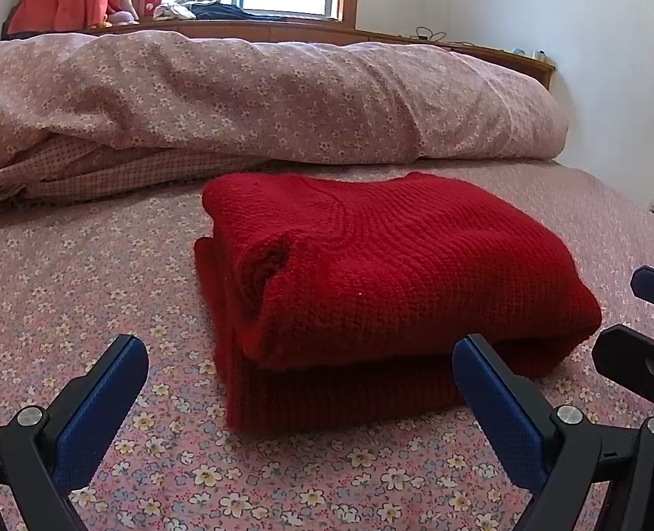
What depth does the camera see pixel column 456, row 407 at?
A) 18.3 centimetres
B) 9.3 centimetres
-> A
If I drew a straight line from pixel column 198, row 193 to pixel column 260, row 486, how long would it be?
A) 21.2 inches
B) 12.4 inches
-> B
